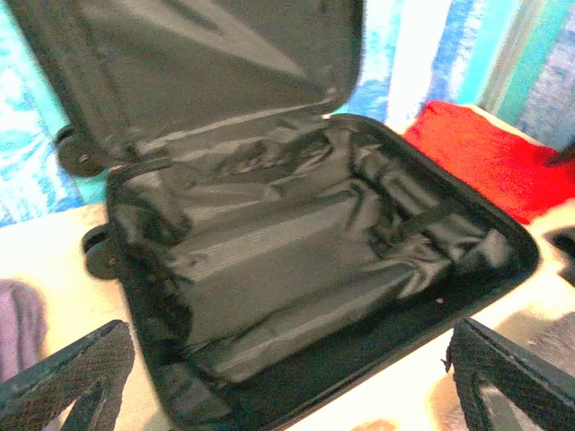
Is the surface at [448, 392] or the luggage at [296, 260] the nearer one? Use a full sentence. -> Of the luggage at [296, 260] and the surface at [448, 392], the one nearer the lens is the surface at [448, 392].
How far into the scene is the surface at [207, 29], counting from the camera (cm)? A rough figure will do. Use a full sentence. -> The surface at [207, 29] appears at a camera distance of 39 centimeters.
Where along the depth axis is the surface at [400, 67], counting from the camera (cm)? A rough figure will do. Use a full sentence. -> Looking through the camera, the surface at [400, 67] is about 65 centimeters away.
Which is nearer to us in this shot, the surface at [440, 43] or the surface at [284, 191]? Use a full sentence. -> Between the surface at [440, 43] and the surface at [284, 191], the lens is nearest to the surface at [284, 191].
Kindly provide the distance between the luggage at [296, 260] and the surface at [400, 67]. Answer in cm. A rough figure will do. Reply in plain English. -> Straight-line distance, the luggage at [296, 260] to the surface at [400, 67]: 45 centimeters.
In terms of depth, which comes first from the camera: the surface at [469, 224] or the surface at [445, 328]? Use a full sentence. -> Of the surface at [469, 224] and the surface at [445, 328], the shallower in depth is the surface at [445, 328].
